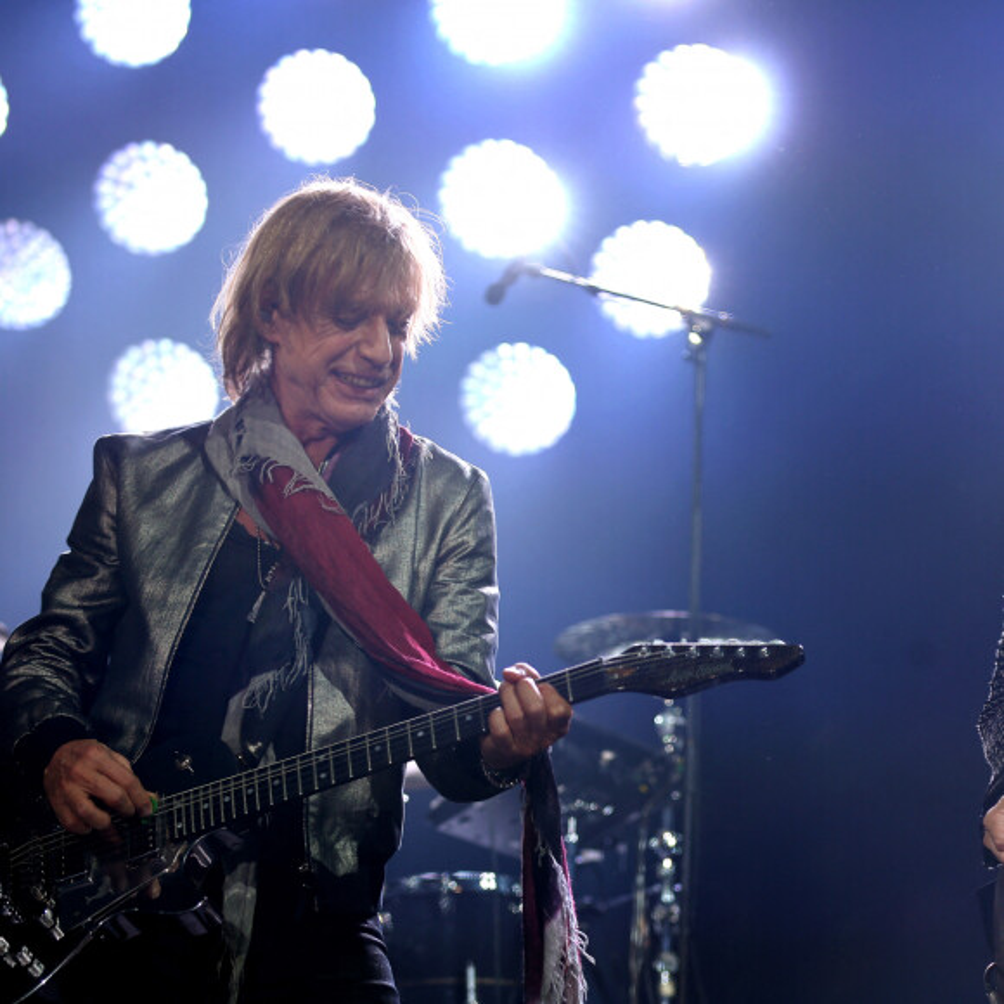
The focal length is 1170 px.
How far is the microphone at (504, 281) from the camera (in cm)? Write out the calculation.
Edges: (523, 262), (486, 303)
True size across the view ≈ 23.6 cm
Apparent size = √((523 − 486)² + (303 − 262)²) = 55 px
Depth = focal length × true size ÷ apparent size = 1170 × 23.6 ÷ 55 = 502.0 cm
